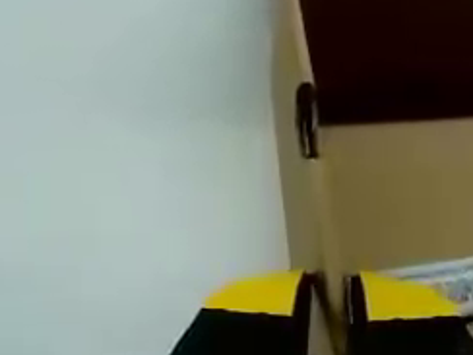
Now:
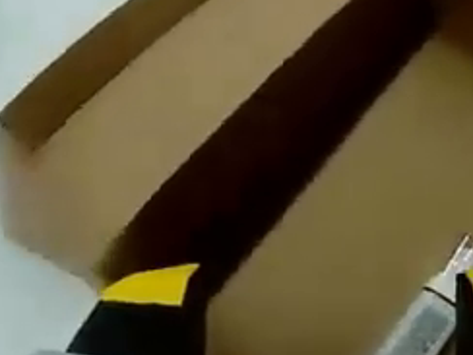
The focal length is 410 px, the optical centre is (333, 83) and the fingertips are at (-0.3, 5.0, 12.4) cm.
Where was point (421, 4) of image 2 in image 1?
out of view
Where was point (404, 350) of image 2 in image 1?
[448, 283]
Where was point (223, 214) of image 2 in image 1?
[388, 85]
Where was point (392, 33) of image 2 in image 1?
out of view
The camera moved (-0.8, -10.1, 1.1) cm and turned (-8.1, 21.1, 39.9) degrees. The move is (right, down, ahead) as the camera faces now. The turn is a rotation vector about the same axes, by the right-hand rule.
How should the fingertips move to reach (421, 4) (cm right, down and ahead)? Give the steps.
Same point in image 1: out of view, so can't triangulate
Depth ≈ 31.0 cm
Right of the camera ≈ 6.9 cm
Down from the camera ≈ -6.1 cm
Offset = (right, down, depth) − fingertips = (6.9, -6.1, 31.0) − (-0.3, 5.0, 12.4) = (7.2, -11.1, 18.6) cm
Is that point where the fingertips would close? no
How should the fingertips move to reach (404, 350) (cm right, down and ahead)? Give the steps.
Same point in image 1: (448, 283)
Lens distortion: too large to triangulate
Depth ≈ 17.2 cm
Right of the camera ≈ 3.6 cm
Down from the camera ≈ 13.4 cm
Offset = (right, down, depth) − fingertips = (3.6, 13.4, 17.2) − (-0.3, 5.0, 12.4) = (3.9, 8.4, 4.8) cm
Is that point where the fingertips would close? no
